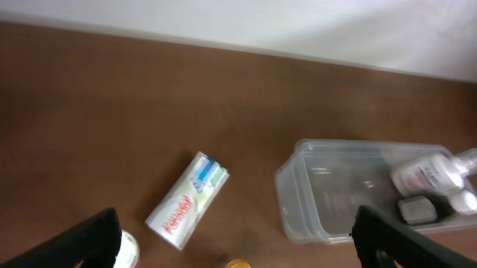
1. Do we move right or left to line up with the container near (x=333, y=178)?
right
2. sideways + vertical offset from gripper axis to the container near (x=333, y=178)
It's 6.8 in to the right and 7.7 in down in the gripper's frame.
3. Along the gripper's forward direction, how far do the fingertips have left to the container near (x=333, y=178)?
About 11.5 in along the axis.
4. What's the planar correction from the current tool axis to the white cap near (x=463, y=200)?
To line the gripper up with the white cap near (x=463, y=200) in its own frame, it should move 13.4 in to the right and 7.1 in down.
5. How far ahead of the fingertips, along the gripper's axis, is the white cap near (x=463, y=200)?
Estimated 8.4 in.
